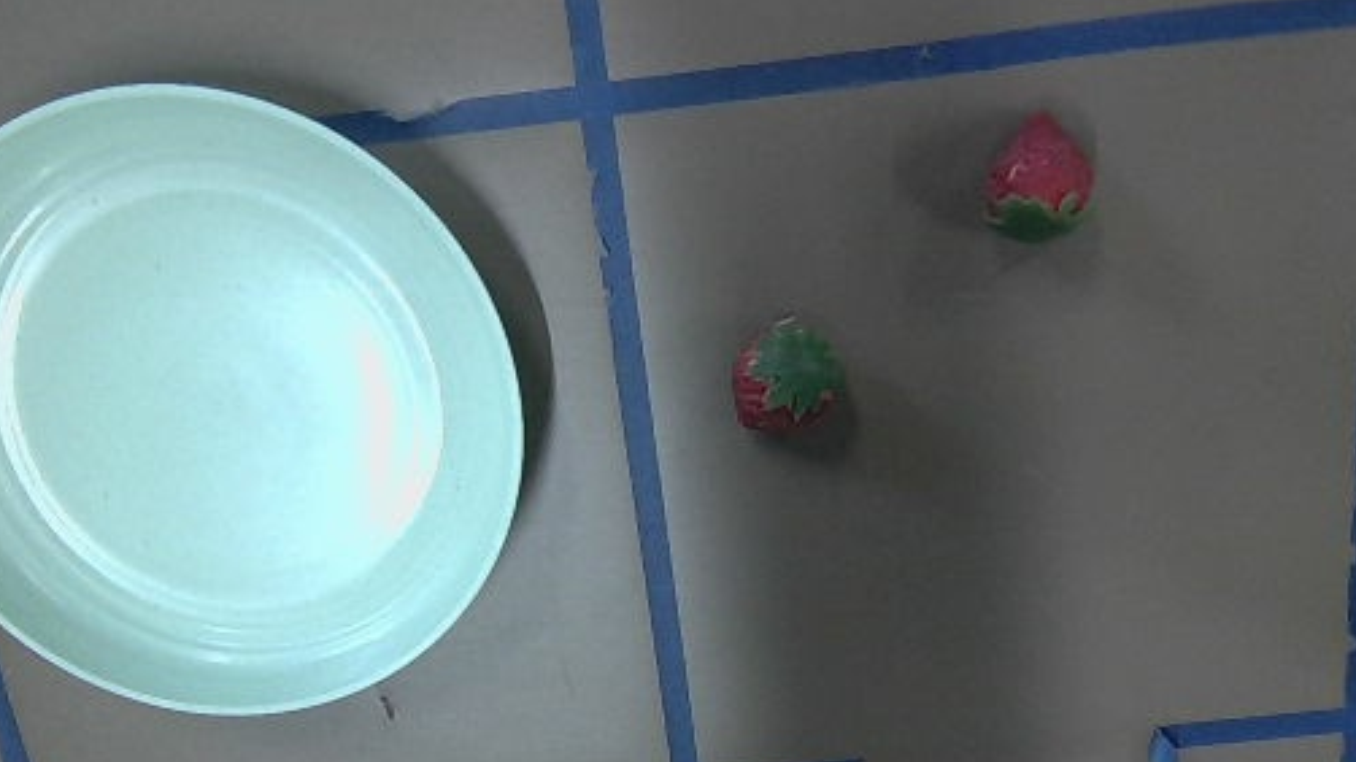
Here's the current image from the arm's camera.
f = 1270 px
Edge to edge, the small red strawberry at (1044, 176) spans 2.9 cm.
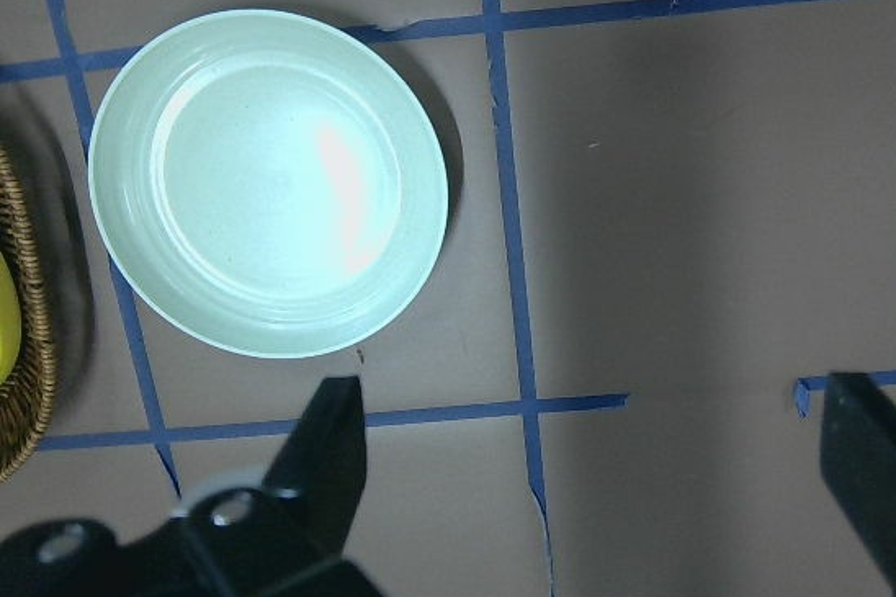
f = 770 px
Edge to edge, the plate spans 19.5 cm.
